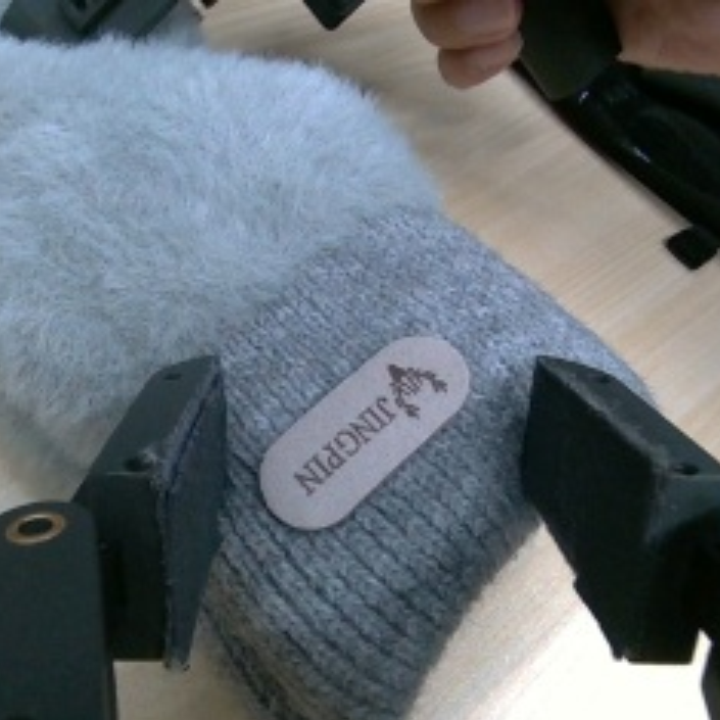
With the ribbed cuff as the goal, is the required motion of the mitten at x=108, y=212 to the left or to the right in the image?
A) left B) right
Answer: B
Judging by the image, which way, down or up, should the mitten go to reach the ribbed cuff?
A) up B) down
Answer: B
Please say whether the mitten appears left or right of the small pale tag in the photo.
A) left B) right
Answer: A
In this photo, which way must the small pale tag travel vertically to reach the mitten: up or down?
A) down B) up
Answer: B
Looking at the mitten, would the small pale tag have to come closer to the camera or go farther from it to end up there?
A) closer B) farther
Answer: B
Thinking about the mitten, would the ribbed cuff need to go farther away from the camera or closer to the camera to end up in the same spot?
A) farther B) closer
Answer: A
